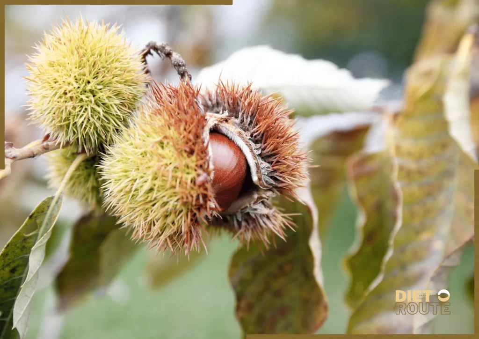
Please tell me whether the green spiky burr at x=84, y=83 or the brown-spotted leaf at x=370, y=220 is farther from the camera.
Probably the brown-spotted leaf.
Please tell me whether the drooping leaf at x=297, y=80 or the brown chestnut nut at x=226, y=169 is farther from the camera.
Probably the drooping leaf.
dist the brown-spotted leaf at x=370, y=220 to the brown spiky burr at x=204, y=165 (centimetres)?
Straight line: 14 cm.
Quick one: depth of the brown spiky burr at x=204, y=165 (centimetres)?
Looks like 17 cm.
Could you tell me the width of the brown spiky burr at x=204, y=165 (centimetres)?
Somewhere near 7 cm.
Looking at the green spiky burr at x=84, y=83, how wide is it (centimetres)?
About 4 cm across.
